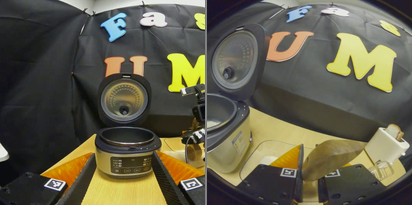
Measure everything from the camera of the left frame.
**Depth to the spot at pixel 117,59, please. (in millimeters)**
813

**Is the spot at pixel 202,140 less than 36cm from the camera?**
yes

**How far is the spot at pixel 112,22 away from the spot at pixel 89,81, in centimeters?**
62.5

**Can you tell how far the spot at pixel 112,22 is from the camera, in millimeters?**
813

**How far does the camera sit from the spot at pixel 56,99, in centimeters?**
86.1

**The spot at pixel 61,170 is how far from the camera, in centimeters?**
9.9

